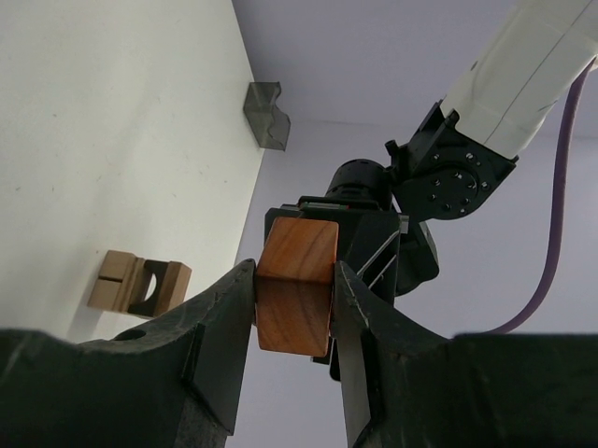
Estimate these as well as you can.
Operator: Can you tell how far the surface at column 121, row 205 is from the camera, in cm? Return JSON.
Robot: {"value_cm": 41.5}
Operator: The surface at column 7, row 325 and the surface at column 288, row 315: which one is nearer to the camera? Return JSON.
Robot: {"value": "surface at column 288, row 315"}
Operator: At what distance from the camera does the surface at column 203, row 386 appear, in cm? Return JSON.
Robot: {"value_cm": 7.7}
Operator: Camera distance of the surface at column 31, row 98, in cm? Return JSON.
Robot: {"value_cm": 29.3}
Operator: From the camera, how far is the surface at column 132, row 306, in cm? Return JSON.
Robot: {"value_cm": 37.5}
Operator: Can you estimate how far the surface at column 31, row 98 is from the surface at column 7, row 325, in cm? Return JSON.
Robot: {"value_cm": 18.4}
